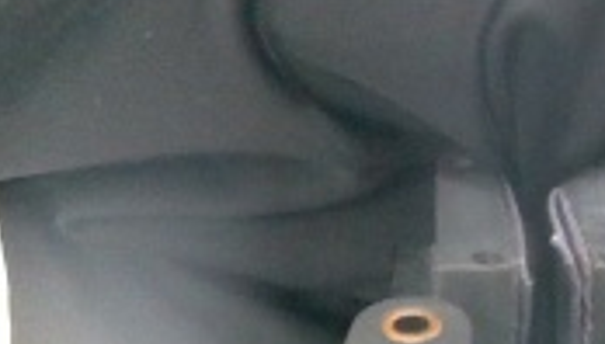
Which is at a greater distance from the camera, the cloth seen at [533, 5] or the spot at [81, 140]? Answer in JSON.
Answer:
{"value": "spot at [81, 140]"}
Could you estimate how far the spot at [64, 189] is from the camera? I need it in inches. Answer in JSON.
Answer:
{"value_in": 5.8}
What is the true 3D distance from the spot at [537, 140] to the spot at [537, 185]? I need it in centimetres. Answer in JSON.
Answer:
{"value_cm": 0.6}
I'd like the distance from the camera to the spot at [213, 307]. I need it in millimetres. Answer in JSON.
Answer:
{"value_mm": 132}
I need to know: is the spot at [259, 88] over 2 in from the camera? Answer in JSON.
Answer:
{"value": true}
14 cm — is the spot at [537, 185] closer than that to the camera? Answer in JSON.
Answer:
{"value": true}
